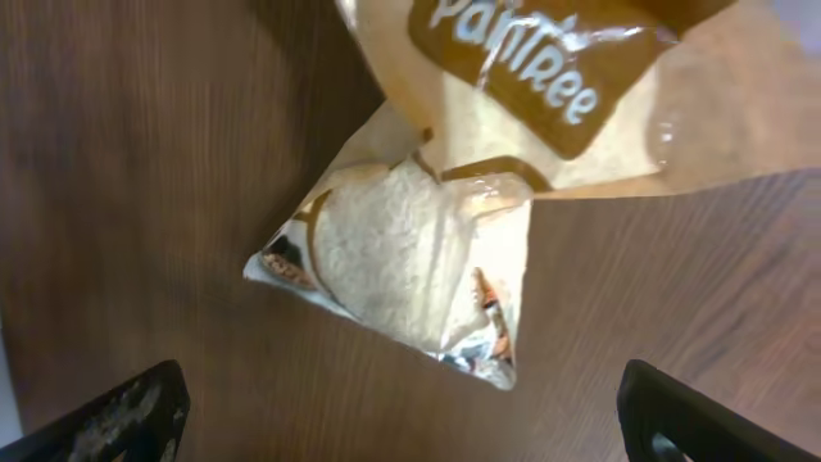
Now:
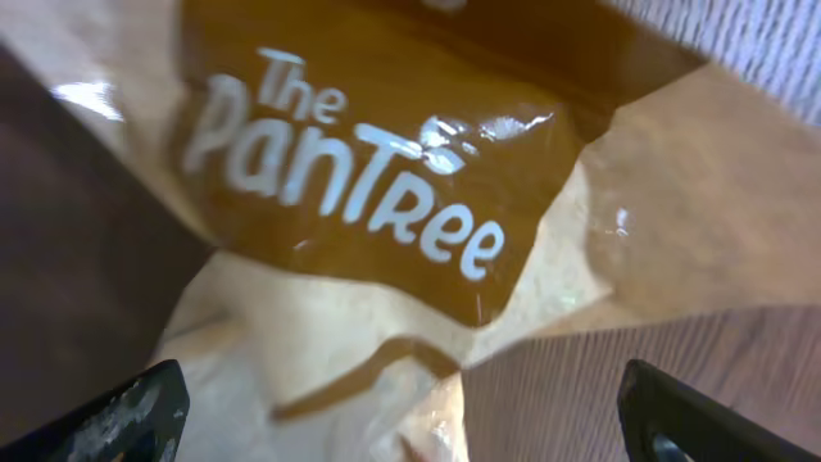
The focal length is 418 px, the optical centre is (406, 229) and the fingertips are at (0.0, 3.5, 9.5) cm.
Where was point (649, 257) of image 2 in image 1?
[687, 147]
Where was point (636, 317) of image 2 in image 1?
[671, 190]
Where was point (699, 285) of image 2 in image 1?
[719, 165]
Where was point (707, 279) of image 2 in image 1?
[725, 160]
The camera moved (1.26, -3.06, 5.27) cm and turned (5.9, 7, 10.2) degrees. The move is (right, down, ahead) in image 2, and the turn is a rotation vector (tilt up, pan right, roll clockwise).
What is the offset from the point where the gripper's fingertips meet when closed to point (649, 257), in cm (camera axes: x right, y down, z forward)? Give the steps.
Same point in image 1: (687, 147)
Lens distortion: small
Corrected for the turn = (687, 147) rotated by (-5.9, -7, -10.2) degrees = (601, 155)
Disparity in y = 155 - 257 = -102 px
Pixels from centre = 155 - 229 = -74 px
Depth = (focal length * move down - pixels from centre * move ahead) / disparity = (418 * (-3.06) - (-74) * 5.27) / (-102) = (-1279.08 - (-389.98)) / (-102) = -889.1 / (-102) = 8.7 cm
Right of the camera = (x - centre x) * depth / focal length = (649 - 406) * 8.7 / 418 = 5.1 cm
Down from the camera = (y - centre y) * depth / focal length = (257 - 229) * 8.7 / 418 = 0.6 cm
Offset = (right, down, depth) - fingertips = (5.1, 0.6, 8.7) - (0.0, 3.5, 9.5) = (5.1, -2.9, -0.8) cm
Would closing now pinch that exact spot? no
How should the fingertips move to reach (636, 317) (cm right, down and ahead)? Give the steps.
Same point in image 1: (671, 190)
Lens distortion: small
Corrected for the turn = (671, 190) rotated by (-5.9, -7, -10.2) degrees = (596, 196)
Disparity in y = 196 - 317 = -121 px
Pixels from centre = 196 - 229 = -33 px
Depth = (focal length * move down - pixels from centre * move ahead) / disparity = (418 * (-3.06) - (-33) * 5.27) / (-121) = (-1279.08 - (-173.91)) / (-121) = -1105.17 / (-121) = 9.1 cm
Right of the camera = (x - centre x) * depth / focal length = (636 - 406) * 9.1 / 418 = 5.0 cm
Down from the camera = (y - centre y) * depth / focal length = (317 - 229) * 9.1 / 418 = 1.9 cm
Offset = (right, down, depth) - fingertips = (5.0, 1.9, 9.1) - (0.0, 3.5, 9.5) = (5.0, -1.6, -0.4) cm
Would closing now pinch that exact spot? no
